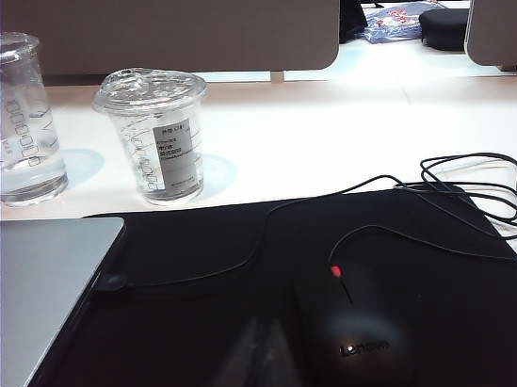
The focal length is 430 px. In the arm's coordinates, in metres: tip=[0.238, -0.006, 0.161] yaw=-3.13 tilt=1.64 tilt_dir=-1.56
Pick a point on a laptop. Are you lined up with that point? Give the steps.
Laptop: at (53, 260)
Spot straight below the gripper: below the image
Error right in the image ≈ -0.178 m
Error up in the image ≈ 0.172 m
Image right, in the arm's axes = (cos(yaw), sin(yaw)) = (cos(-3.13), sin(-3.13)) = (-1.000, -0.012)
Image up, in the arm's axes = (-sin(yaw), cos(yaw)) = (0.012, -1.000)
Move = error right × image right + error up × image up = -0.178 × (-1.000, -0.012) + 0.172 × (0.012, -1.000) = (0.180, -0.170) m
Target = tip + move = (0.238, -0.006) + (0.180, -0.170) = (0.418, -0.176) m
Distance to move = √(0.180² + (-0.170)²) = 0.248 m
Lined up (within 0.02 m)? 0.248 ≥ 0.02, so no
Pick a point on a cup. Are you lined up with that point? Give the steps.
Cup: at (34, 175)
Spot straight below the gripper: below the image
Error right in the image ≈ -0.254 m
Error up in the image ≈ 0.283 m
Image right, in the arm's axes = (cos(yaw), sin(yaw)) = (cos(-3.13), sin(-3.13)) = (-1.000, -0.012)
Image up, in the arm's axes = (-sin(yaw), cos(yaw)) = (0.012, -1.000)
Move = error right × image right + error up × image up = -0.254 × (-1.000, -0.012) + 0.283 × (0.012, -1.000) = (0.257, -0.280) m
Target = tip + move = (0.238, -0.006) + (0.257, -0.280) = (0.495, -0.286) m
Distance to move = √(0.257² + (-0.280)²) = 0.380 m
Lined up (within 0.02 m)? 0.380 ≥ 0.02, so no
